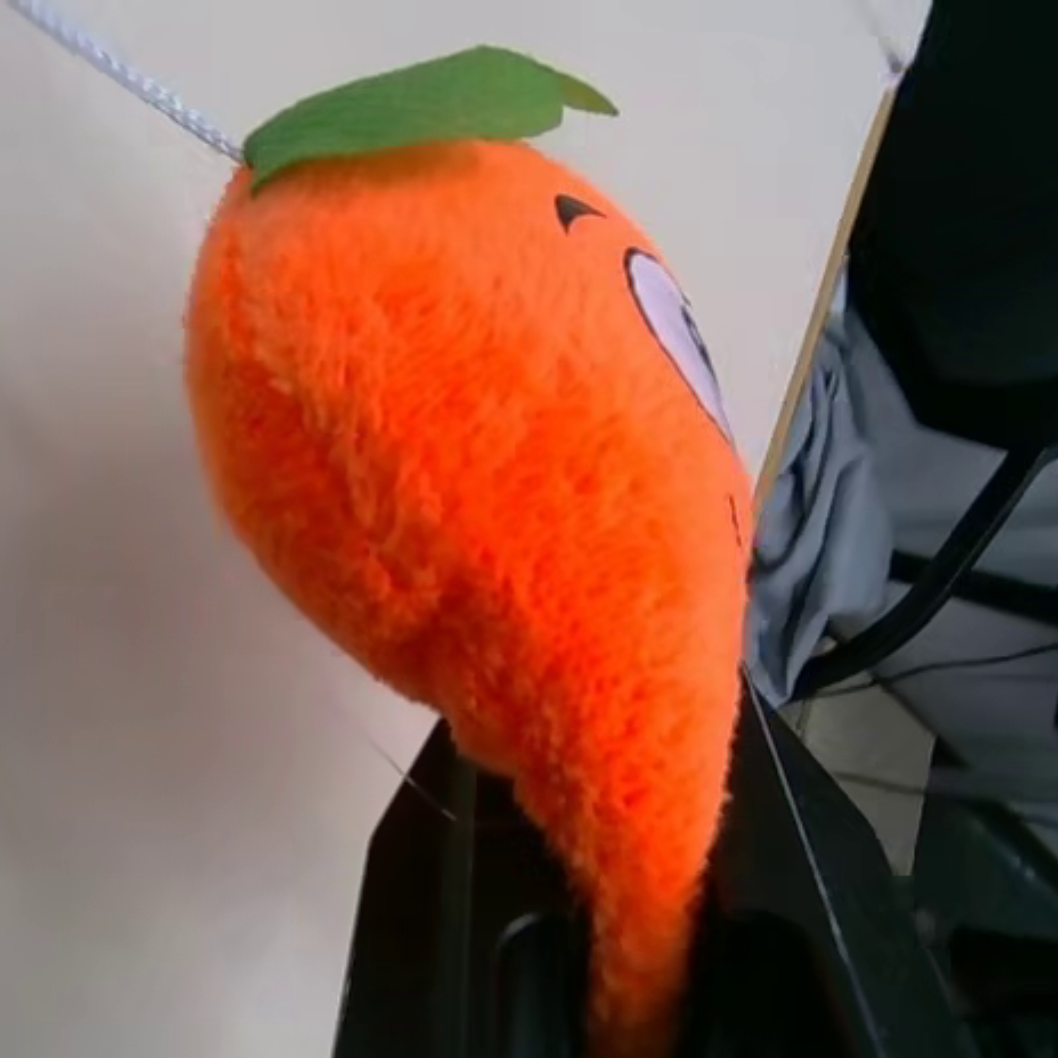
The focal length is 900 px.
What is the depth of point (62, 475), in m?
0.145
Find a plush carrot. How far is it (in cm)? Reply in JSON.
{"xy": [493, 434], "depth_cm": 6.1}
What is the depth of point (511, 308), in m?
0.064
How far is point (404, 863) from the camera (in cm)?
6.0
